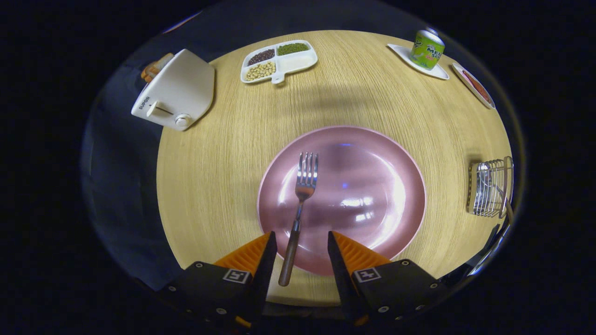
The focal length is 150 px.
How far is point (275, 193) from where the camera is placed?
0.19m

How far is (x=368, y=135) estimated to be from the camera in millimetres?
160

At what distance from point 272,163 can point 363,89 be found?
189mm

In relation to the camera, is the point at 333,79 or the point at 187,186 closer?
the point at 333,79

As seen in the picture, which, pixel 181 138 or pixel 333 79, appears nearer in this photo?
pixel 333 79

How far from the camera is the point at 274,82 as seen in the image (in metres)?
0.20

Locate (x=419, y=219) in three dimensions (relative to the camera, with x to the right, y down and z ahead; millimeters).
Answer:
(142, 64, 136)

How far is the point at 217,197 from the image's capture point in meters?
0.23

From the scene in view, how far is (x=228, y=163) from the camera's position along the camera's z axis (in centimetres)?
22.5

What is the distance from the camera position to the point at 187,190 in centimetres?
24.5

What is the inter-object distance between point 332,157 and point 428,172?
0.14 metres

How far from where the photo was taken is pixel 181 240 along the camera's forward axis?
10.03 inches

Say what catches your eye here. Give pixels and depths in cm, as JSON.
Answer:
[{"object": "fork", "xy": [301, 200], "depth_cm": 18.5}, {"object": "plate", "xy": [372, 153], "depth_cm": 17.1}]

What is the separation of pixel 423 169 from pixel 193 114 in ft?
1.30

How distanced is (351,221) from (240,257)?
0.449ft

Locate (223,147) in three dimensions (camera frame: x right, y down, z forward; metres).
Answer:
(-0.132, -0.050, 0.230)

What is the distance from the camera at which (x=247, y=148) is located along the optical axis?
22.0 cm

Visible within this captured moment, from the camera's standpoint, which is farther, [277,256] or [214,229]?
[214,229]
